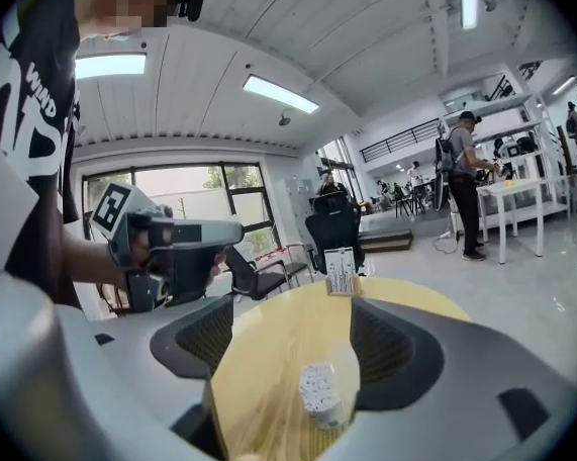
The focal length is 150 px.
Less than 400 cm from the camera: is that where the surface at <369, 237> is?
Yep.

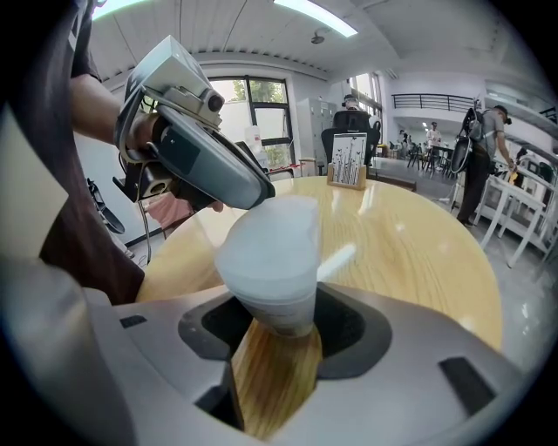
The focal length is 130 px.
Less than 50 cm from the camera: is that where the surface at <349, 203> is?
Yep.

